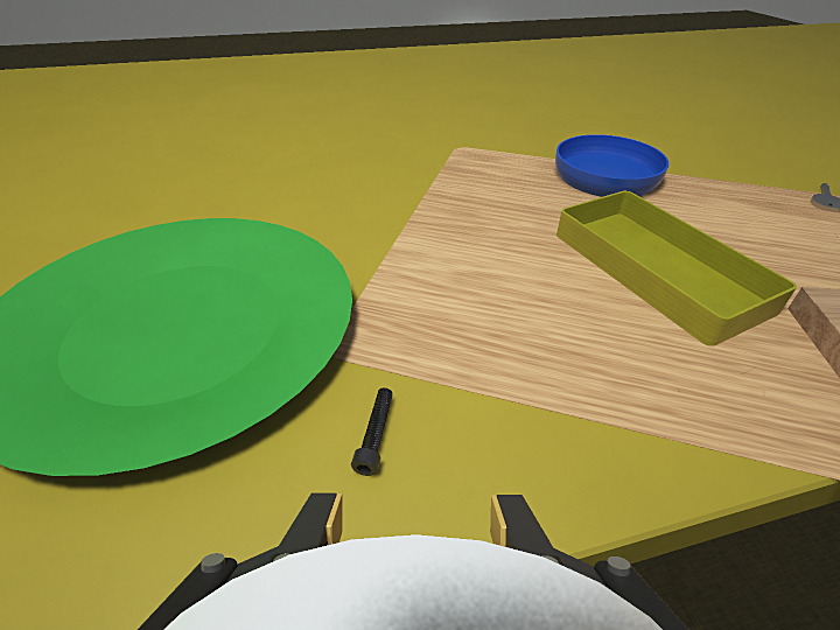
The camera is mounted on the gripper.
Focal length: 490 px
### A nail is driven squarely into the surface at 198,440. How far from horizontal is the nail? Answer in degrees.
80 deg

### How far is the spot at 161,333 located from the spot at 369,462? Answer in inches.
6in

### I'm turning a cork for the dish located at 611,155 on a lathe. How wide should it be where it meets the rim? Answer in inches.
4in

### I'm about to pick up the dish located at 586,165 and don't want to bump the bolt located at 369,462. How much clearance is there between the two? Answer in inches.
11in

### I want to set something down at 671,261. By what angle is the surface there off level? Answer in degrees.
0 deg

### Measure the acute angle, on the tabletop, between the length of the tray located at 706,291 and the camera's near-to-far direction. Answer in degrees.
28 deg

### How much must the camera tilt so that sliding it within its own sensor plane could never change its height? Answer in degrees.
49 deg

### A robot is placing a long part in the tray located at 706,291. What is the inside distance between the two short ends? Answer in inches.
5in

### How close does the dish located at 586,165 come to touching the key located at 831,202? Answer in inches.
5in

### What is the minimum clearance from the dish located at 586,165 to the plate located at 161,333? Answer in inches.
9in

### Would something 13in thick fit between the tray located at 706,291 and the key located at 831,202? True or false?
False

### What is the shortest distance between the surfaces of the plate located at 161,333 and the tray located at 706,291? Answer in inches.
7in

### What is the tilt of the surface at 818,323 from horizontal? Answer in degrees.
90 deg

